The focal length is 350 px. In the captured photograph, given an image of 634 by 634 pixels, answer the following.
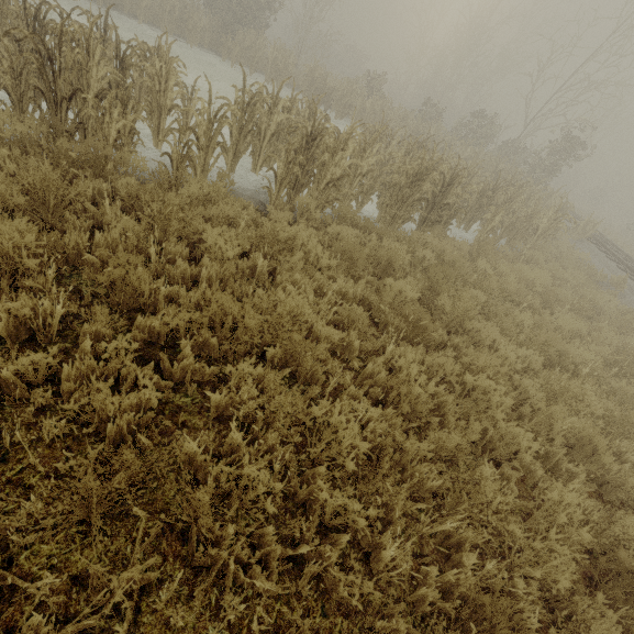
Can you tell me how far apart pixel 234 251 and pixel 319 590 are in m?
3.89

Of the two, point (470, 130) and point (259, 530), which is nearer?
point (259, 530)

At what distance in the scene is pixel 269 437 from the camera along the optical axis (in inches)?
113

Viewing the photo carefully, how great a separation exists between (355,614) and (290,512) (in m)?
0.82

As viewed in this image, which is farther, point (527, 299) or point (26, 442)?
point (527, 299)

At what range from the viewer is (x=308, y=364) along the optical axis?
365 centimetres

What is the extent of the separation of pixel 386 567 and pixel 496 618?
785mm

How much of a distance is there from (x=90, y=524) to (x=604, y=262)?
60.5 feet

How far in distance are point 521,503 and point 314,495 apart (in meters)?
2.26

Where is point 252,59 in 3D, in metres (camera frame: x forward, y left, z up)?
(19.06, 3.48, 13.56)

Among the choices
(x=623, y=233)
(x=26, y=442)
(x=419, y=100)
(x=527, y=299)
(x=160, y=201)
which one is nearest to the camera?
(x=26, y=442)

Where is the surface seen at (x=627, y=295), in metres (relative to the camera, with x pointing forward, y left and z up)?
(12.14, -10.29, 0.69)

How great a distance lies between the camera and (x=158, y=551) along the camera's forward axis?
7.55 ft

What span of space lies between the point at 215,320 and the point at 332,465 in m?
1.87

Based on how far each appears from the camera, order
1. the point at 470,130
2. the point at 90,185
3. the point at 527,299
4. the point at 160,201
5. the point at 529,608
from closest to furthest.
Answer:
the point at 529,608 → the point at 90,185 → the point at 160,201 → the point at 527,299 → the point at 470,130

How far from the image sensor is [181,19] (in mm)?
19647

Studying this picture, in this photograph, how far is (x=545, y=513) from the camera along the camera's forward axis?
3.57 m

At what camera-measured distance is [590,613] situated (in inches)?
113

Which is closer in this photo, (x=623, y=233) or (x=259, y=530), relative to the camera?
(x=259, y=530)

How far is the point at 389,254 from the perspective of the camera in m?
6.26

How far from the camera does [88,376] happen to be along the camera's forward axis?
284cm

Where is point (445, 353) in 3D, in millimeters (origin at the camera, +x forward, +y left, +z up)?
(5512, -1979, -575)

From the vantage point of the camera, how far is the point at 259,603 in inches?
91.0
